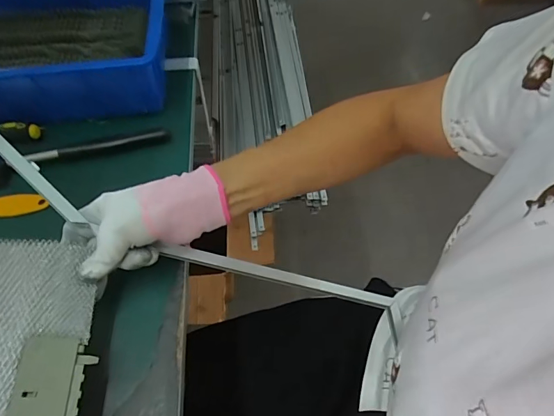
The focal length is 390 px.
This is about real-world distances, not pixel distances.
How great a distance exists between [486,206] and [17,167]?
381 mm

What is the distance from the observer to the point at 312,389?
1.552ft

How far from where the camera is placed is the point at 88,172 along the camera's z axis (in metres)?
0.47

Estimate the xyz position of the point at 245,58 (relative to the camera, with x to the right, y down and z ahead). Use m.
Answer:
(-0.072, -0.330, 0.875)

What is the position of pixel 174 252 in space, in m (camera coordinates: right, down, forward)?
(-0.098, 0.043, 0.366)

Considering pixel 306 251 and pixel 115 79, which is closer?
pixel 115 79

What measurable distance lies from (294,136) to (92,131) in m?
0.29

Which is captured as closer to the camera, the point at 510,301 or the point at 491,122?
the point at 510,301

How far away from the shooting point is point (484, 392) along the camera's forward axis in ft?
0.71

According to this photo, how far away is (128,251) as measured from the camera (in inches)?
13.24

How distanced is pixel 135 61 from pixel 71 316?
0.29 meters

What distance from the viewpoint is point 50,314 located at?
312 mm

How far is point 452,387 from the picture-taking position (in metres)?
0.24

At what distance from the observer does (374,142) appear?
39.4cm

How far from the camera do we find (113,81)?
0.46 meters

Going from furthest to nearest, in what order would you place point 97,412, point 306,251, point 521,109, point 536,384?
point 306,251 → point 97,412 → point 521,109 → point 536,384

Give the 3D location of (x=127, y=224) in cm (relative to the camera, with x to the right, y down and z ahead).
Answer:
(-12.6, 1.4, 32.1)

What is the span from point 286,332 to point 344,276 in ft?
2.19

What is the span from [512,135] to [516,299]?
0.368 feet

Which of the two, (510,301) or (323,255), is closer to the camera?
(510,301)

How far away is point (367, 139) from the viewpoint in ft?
1.28

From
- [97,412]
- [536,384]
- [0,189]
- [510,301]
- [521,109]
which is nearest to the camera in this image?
[536,384]

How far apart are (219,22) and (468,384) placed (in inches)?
36.01
